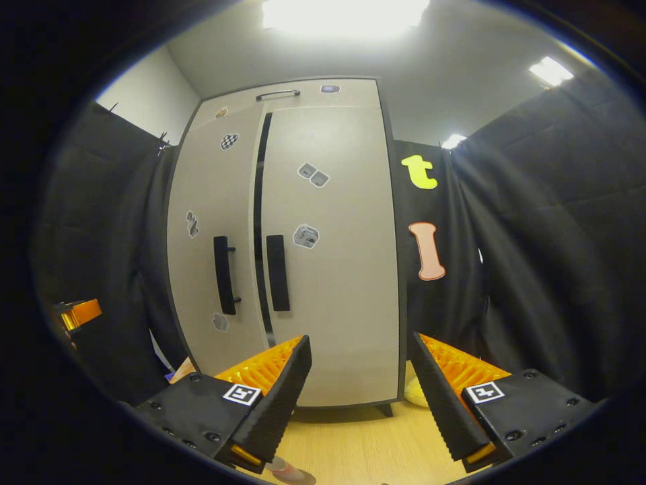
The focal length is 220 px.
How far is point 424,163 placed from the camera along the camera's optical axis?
1074 millimetres

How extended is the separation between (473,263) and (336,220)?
36.26 inches

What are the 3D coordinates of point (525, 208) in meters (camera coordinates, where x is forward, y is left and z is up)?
(0.584, -0.826, 0.175)

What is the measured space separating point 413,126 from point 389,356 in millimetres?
1439

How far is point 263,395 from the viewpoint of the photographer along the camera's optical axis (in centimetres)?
7.1

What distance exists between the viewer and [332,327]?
35.1 cm

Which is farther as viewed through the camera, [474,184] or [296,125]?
[474,184]

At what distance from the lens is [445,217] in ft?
3.263

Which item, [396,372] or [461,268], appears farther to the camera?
[461,268]

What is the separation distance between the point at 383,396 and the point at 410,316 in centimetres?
56.1

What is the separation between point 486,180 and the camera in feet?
2.658

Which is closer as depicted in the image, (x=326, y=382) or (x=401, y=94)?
(x=326, y=382)

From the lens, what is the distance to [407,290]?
858mm

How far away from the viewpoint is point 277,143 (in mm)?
364

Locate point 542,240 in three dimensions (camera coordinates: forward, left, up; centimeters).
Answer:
(49.6, -83.2, 1.6)

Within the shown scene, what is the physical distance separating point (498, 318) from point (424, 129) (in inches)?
54.48

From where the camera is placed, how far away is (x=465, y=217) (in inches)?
38.01
